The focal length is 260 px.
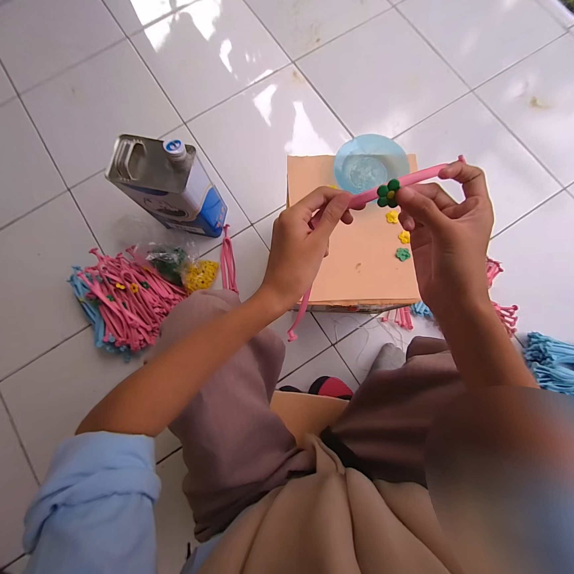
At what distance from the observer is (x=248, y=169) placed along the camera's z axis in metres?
0.779

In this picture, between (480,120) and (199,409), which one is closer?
(199,409)

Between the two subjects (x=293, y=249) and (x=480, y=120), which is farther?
(x=480, y=120)

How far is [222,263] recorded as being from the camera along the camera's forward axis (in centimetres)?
70.2

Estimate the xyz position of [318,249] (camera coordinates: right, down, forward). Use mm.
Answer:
(28, -34, 231)

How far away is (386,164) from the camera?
18.35 inches

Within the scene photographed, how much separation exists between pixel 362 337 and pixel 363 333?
0.011m

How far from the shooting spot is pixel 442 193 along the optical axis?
233 mm

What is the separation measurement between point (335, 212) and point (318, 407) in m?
0.424

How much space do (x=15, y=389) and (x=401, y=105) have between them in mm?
1314

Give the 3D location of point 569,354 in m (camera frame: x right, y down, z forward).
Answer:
(0.638, 0.152, 0.577)

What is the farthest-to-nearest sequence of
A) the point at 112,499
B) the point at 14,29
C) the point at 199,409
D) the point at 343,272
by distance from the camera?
the point at 14,29
the point at 343,272
the point at 199,409
the point at 112,499

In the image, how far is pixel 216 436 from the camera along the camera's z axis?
0.999 feet

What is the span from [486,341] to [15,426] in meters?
1.013

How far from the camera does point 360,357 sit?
0.652 m

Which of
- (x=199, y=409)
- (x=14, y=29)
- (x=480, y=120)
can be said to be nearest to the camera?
(x=199, y=409)

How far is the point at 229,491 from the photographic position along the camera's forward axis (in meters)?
0.359

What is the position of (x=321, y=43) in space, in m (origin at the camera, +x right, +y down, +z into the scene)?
(0.109, -0.767, 0.807)

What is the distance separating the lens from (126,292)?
0.605 meters

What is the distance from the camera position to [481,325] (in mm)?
207

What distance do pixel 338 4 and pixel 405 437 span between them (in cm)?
120.3

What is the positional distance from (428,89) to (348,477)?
3.190 feet
